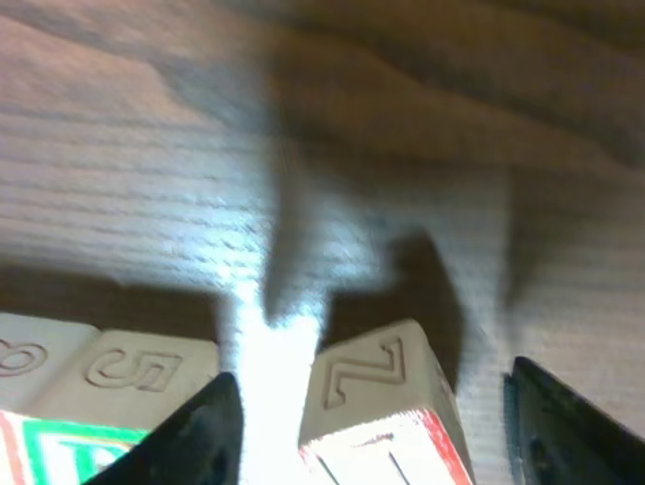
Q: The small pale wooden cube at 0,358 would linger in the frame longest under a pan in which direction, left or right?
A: left
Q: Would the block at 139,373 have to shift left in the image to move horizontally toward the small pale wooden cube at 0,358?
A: yes
